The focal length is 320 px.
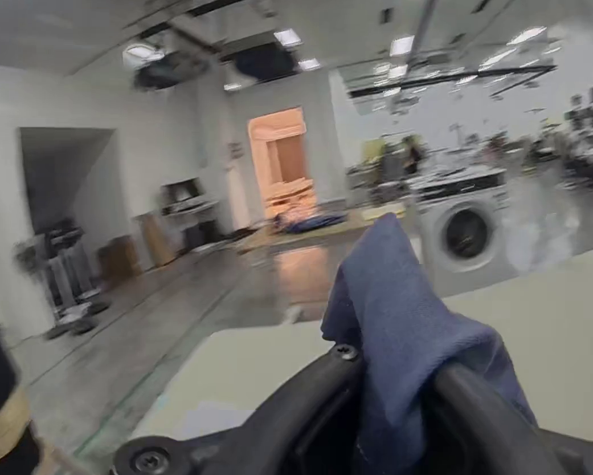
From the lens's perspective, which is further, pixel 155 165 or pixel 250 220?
pixel 250 220

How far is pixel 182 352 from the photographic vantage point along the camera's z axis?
2.357m

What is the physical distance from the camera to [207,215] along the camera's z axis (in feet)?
21.666

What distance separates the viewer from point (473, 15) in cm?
645.4

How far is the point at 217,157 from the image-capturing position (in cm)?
654.0

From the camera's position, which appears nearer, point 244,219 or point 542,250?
point 542,250

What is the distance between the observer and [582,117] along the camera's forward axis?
3.718 metres

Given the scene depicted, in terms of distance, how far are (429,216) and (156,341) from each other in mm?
2406

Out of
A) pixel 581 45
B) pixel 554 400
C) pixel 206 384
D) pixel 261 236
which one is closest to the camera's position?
pixel 554 400

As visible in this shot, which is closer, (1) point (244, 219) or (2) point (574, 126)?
(2) point (574, 126)

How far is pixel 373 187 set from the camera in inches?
251.70

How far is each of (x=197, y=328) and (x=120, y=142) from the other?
370.8 cm

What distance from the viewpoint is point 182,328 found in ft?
9.108

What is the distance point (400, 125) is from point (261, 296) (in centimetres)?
604.5

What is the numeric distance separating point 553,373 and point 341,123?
6826mm

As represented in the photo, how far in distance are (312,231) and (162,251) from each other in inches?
164.68

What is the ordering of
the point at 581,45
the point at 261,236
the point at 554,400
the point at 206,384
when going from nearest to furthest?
the point at 554,400
the point at 206,384
the point at 261,236
the point at 581,45

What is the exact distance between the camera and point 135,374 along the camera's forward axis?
83.82 inches

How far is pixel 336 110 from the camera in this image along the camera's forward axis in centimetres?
657.4

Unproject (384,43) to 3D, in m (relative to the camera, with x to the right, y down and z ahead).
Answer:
(2.221, -5.379, 7.585)

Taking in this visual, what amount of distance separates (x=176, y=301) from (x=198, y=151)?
13.227ft

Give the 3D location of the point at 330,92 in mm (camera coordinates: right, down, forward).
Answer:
(632, -3087, 6407)

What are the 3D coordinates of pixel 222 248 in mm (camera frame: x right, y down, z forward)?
(-1343, 212, 5830)
